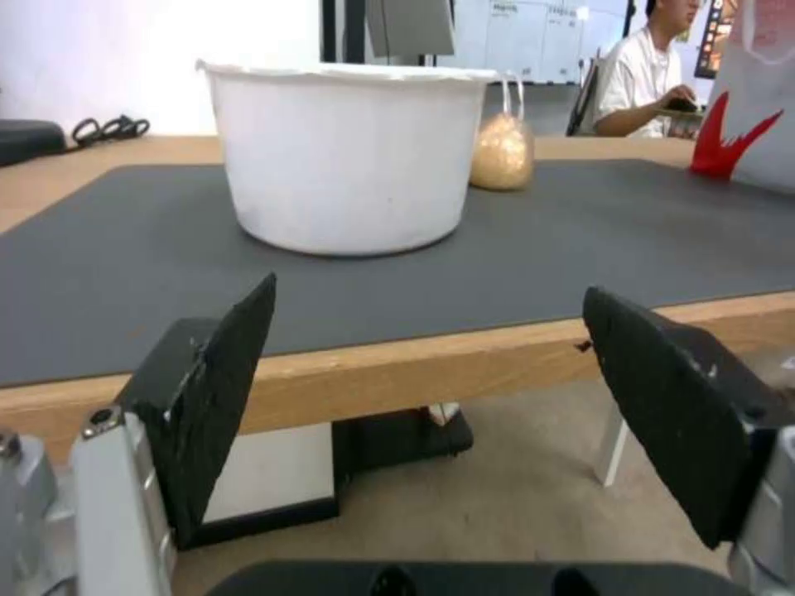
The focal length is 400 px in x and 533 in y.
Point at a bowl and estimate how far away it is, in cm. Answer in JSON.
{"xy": [348, 157], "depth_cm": 25.4}
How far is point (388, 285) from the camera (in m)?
0.263
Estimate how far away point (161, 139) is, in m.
0.692
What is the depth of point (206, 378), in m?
0.090
